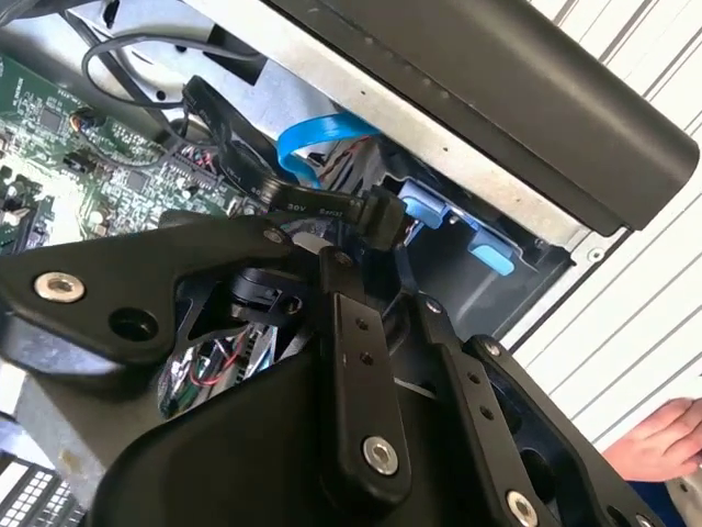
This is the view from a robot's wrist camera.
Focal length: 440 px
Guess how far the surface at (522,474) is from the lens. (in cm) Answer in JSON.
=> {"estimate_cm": 7.4}
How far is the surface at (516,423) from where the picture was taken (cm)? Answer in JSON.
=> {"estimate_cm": 10.3}
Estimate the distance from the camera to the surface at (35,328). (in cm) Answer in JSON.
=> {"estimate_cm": 6.2}
